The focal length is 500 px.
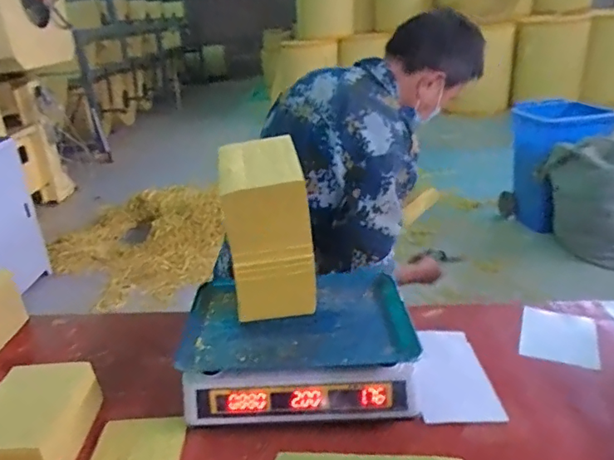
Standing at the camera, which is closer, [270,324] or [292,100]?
[270,324]

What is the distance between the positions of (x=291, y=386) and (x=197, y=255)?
222.5 centimetres

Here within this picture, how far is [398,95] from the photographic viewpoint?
1085 mm

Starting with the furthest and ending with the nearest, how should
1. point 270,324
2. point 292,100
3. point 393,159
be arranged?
point 292,100 → point 393,159 → point 270,324

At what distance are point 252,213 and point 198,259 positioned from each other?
2.242 metres

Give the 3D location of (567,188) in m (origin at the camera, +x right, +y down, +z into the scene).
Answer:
(1.325, -0.210, 2.649)

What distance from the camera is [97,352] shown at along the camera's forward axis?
0.823 m

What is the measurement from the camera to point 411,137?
1.008 m

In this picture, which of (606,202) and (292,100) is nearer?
(292,100)

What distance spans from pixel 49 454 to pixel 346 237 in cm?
65.1

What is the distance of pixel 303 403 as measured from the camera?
2.164 ft

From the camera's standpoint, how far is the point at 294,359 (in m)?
0.658

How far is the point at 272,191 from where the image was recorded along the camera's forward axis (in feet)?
2.111

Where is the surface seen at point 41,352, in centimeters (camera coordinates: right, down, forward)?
(-47.0, 21.7, 84.6)

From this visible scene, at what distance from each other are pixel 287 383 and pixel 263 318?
0.390 ft

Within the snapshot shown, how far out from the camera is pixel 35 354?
841mm

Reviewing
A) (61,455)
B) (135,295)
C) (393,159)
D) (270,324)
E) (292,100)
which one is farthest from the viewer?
(135,295)

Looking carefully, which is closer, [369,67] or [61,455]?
[61,455]

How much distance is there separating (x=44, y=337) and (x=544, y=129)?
2528 millimetres

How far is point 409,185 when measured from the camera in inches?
40.44

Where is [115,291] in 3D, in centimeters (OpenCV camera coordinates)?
(-99.1, 31.5, 249.5)

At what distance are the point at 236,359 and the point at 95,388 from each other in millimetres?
237

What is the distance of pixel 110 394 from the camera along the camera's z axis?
76.0 cm
